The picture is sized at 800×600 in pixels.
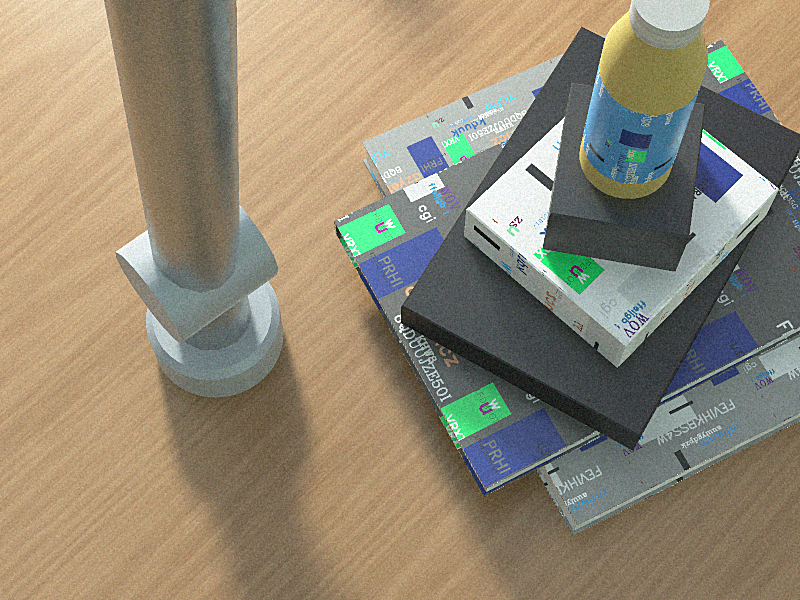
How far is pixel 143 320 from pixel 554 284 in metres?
0.233

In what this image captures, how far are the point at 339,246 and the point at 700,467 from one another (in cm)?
22.9

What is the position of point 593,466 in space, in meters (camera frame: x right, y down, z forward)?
(0.098, 0.085, 0.778)

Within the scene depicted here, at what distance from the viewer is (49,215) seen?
0.857 m

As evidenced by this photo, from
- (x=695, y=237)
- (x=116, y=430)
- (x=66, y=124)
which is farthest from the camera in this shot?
(x=66, y=124)

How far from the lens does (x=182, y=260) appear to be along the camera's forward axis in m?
0.668

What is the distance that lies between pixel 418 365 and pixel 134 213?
0.193 m

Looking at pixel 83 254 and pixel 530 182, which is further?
pixel 83 254

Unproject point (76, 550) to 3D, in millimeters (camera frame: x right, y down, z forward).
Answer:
(-165, 128, 782)

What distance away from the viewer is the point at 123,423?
0.809 meters

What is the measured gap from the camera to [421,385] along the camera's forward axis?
2.606ft

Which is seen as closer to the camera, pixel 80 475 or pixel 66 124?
pixel 80 475

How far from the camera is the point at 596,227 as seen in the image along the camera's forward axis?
0.715 meters

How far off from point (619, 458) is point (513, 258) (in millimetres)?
118

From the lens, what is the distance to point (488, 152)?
0.831 m

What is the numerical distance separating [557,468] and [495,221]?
0.131 metres

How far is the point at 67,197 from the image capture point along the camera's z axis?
0.861 m

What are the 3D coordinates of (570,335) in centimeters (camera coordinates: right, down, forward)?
(8.5, 1.8, 76.4)

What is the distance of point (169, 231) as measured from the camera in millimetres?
634

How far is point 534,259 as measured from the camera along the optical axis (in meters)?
0.746

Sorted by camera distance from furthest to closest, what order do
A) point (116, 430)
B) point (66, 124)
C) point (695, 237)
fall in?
point (66, 124)
point (116, 430)
point (695, 237)

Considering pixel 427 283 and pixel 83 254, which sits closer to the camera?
pixel 427 283

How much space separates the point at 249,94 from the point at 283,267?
0.112 m
